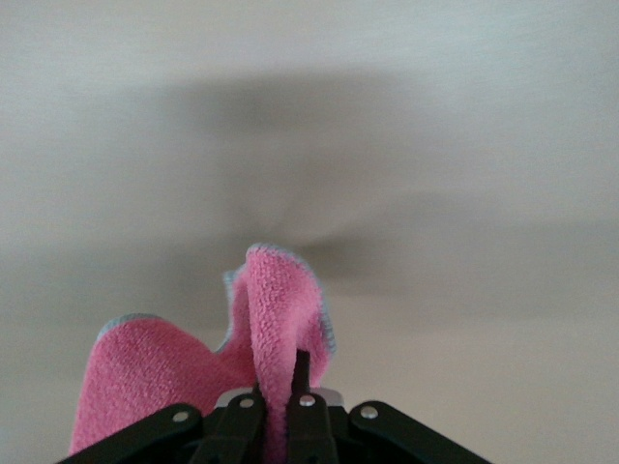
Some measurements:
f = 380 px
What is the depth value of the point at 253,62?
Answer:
218mm
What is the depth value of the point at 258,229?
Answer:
259mm
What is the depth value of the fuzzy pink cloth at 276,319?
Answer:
140mm
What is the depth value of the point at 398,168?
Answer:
230mm
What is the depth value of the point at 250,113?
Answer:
230mm
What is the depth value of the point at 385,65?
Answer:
209mm
